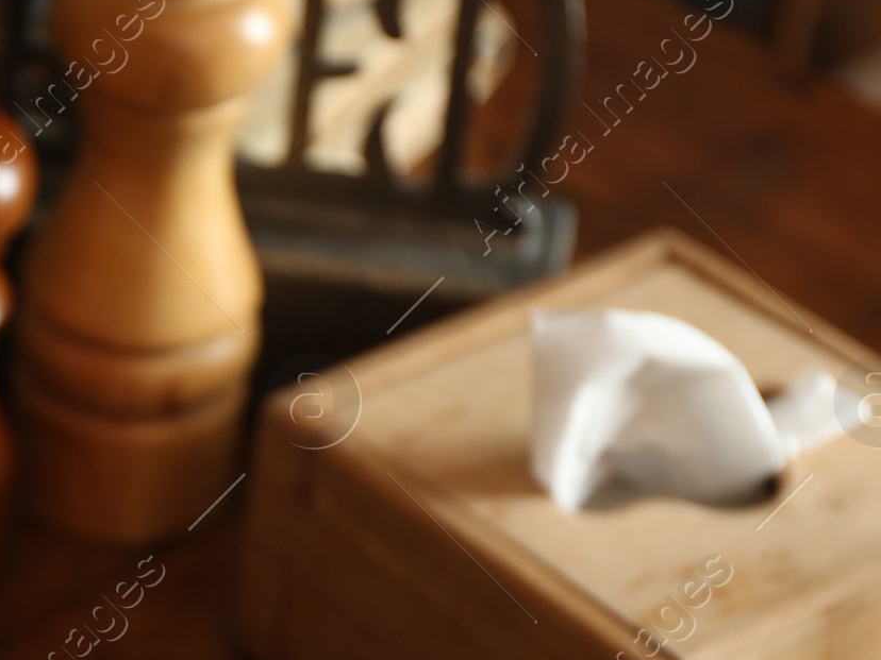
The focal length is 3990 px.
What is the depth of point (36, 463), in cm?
91.5
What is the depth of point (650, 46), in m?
1.08
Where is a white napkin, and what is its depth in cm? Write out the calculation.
Pixel: (660, 411)
Edges: (532, 390), (833, 437)
Apparent size = √((833 - 532)² + (437 - 390)²) = 305 px
Actual size ≈ 6.5 cm
Distance from the camera = focal length · actual size / apparent size = 3990 · 6.5 / 305 = 85.0 cm
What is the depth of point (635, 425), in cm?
85.0
